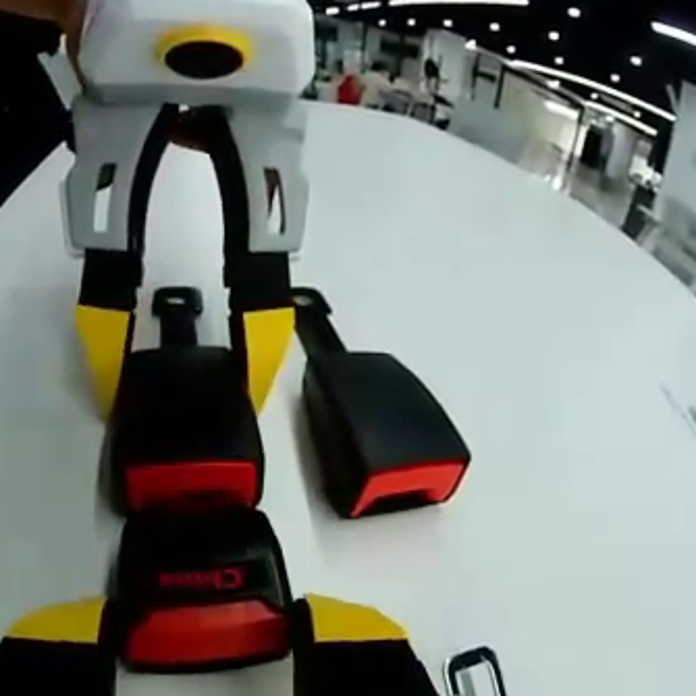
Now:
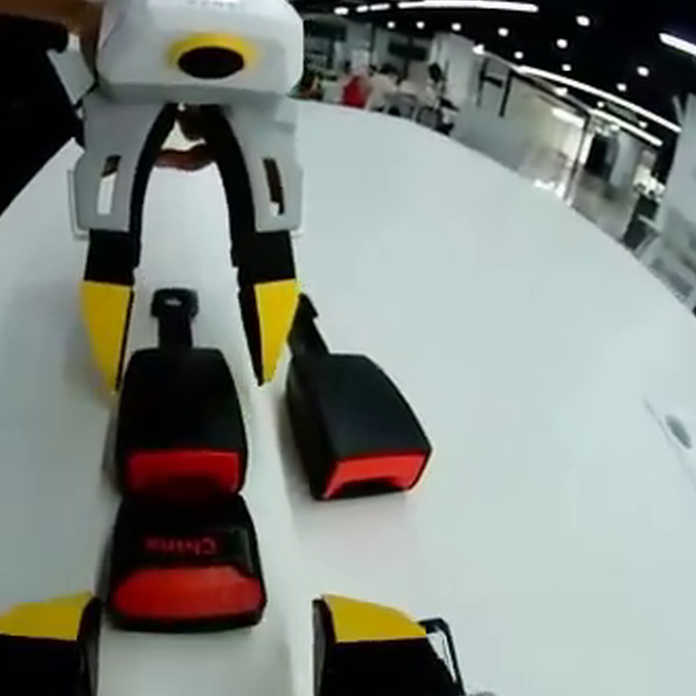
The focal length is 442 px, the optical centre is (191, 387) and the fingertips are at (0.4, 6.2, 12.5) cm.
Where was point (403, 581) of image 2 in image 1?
[440, 604]
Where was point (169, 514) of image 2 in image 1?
[178, 534]
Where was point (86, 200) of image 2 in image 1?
[80, 216]
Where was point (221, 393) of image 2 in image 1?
[231, 396]
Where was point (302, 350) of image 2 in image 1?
[316, 352]
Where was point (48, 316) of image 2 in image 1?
[44, 320]
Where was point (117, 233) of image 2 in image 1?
[114, 252]
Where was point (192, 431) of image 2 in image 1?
[199, 439]
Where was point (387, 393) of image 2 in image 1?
[418, 395]
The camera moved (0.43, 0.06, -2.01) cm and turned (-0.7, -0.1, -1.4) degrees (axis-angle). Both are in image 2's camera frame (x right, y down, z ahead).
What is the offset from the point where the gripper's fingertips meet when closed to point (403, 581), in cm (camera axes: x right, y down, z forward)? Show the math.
Same point in image 1: (440, 604)
Lens distortion: too large to triangulate
Depth by eye: about 15.0 cm
Right of the camera: about 8.5 cm
Down from the camera: about 7.8 cm
From the fingertips = (right, down, depth) - fingertips = (8.5, 7.8, 15.0) - (0.4, 6.2, 12.5) = (8.1, 1.6, 2.5) cm
Between the fingers? no
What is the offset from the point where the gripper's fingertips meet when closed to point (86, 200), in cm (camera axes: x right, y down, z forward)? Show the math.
Same point in image 1: (80, 216)
Lens distortion: too large to triangulate
Depth by eye: about 16.9 cm
Right of the camera: about -4.4 cm
Down from the camera: about -7.8 cm
From the fingertips = (right, down, depth) - fingertips = (-4.4, -7.8, 16.9) - (0.4, 6.2, 12.5) = (-4.8, -14.0, 4.4) cm
Between the fingers? no
